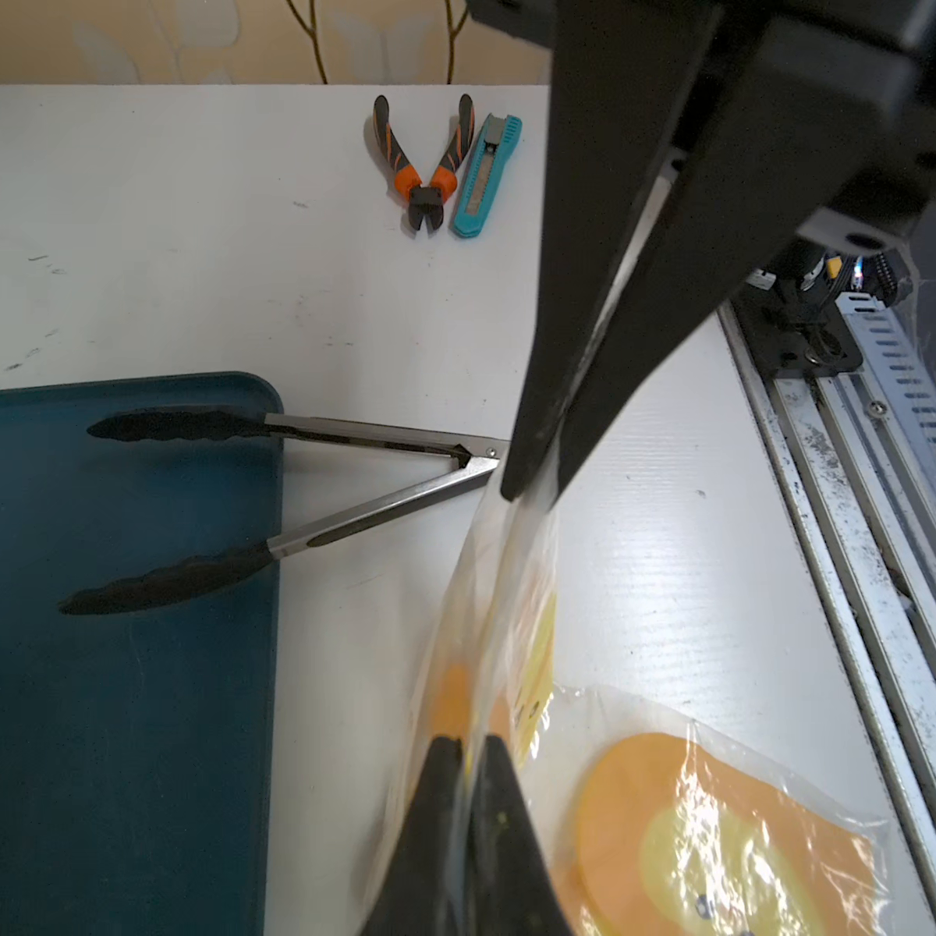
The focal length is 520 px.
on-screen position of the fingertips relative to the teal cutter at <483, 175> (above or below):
below
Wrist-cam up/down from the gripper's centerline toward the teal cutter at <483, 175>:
up
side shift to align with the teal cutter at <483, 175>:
right 1.2 cm
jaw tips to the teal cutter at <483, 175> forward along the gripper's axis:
41.7 cm
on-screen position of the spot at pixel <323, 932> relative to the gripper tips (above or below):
below
